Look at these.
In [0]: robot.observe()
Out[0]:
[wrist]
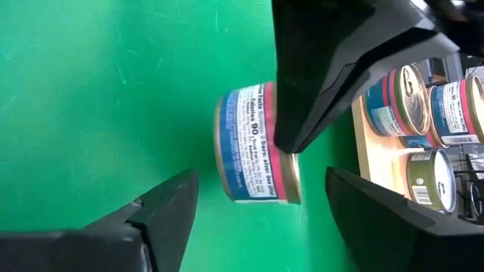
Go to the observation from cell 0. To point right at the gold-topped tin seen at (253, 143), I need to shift 0.4 cm left and 0.5 cm up.
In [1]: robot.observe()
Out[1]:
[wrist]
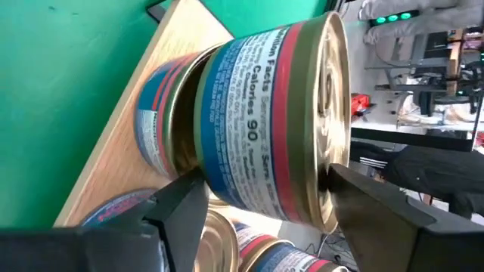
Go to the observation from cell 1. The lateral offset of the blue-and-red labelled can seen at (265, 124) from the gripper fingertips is 0.3 cm left.
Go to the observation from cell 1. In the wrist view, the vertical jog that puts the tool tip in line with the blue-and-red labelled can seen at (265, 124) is 3.0 cm up.
